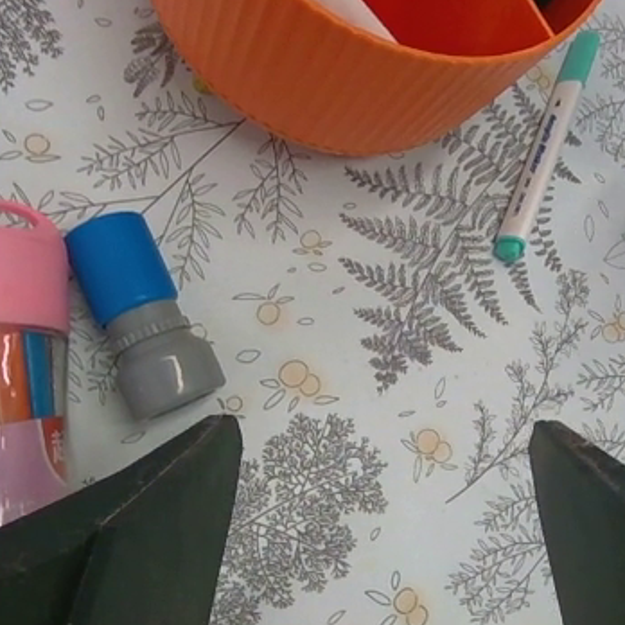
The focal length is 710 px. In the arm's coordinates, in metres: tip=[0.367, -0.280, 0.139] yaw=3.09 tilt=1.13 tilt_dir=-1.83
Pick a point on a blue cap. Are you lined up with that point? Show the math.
Blue cap: at (114, 257)
Where the gripper would land if lowered straight down: (262, 460)
Gap right in the image ≈ -0.055 m
Gap up in the image ≈ 0.059 m
Image right, in the arm's axes = (cos(yaw), sin(yaw)) = (cos(3.09), sin(3.09)) = (-0.999, 0.052)
Image up, in the arm's axes = (-sin(yaw), cos(yaw)) = (-0.052, -0.999)
Move = gap right × image right + gap up × image up = -0.055 × (-0.999, 0.052) + 0.059 × (-0.052, -0.999) = (0.052, -0.062) m
Goal = tip + move = (0.367, -0.280) + (0.052, -0.062) = (0.419, -0.342) m
Length of the move = √(0.052² + (-0.062)²) = 0.081 m
Lined up (within 0.02 m)? 0.081 ≥ 0.02, so no
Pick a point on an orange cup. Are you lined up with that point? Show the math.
Orange cup: at (338, 90)
Where the gripper would land if lowered straight down: (262, 460)
Gap right in the image ≈ 0.002 m
Gap up in the image ≈ 0.105 m
Image right, in the arm's axes = (cos(yaw), sin(yaw)) = (cos(3.09), sin(3.09)) = (-0.999, 0.052)
Image up, in the arm's axes = (-sin(yaw), cos(yaw)) = (-0.052, -0.999)
Move = gap right × image right + gap up × image up = 0.002 × (-0.999, 0.052) + 0.105 × (-0.052, -0.999) = (-0.007, -0.105) m
Goal = tip + move = (0.367, -0.280) + (-0.007, -0.105) = (0.360, -0.385) m
Length of the move = √((-0.007)² + (-0.105)²) = 0.105 m
Lined up (within 0.02 m)? 0.105 ≥ 0.02, so no
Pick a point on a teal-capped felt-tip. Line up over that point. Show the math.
Teal-capped felt-tip: at (586, 45)
Where the gripper would land if lowered straight down: (262, 460)
Gap right in the image ≈ 0.140 m
Gap up in the image ≈ 0.193 m
Image right, in the arm's axes = (cos(yaw), sin(yaw)) = (cos(3.09), sin(3.09)) = (-0.999, 0.052)
Image up, in the arm's axes = (-sin(yaw), cos(yaw)) = (-0.052, -0.999)
Move = gap right × image right + gap up × image up = 0.140 × (-0.999, 0.052) + 0.193 × (-0.052, -0.999) = (-0.150, -0.186) m
Goal = tip + move = (0.367, -0.280) + (-0.150, -0.186) = (0.217, -0.466) m
Length of the move = √((-0.150)² + (-0.186)²) = 0.239 m
Lined up to begin with (within 0.02 m)? 0.239 ≥ 0.02, so no
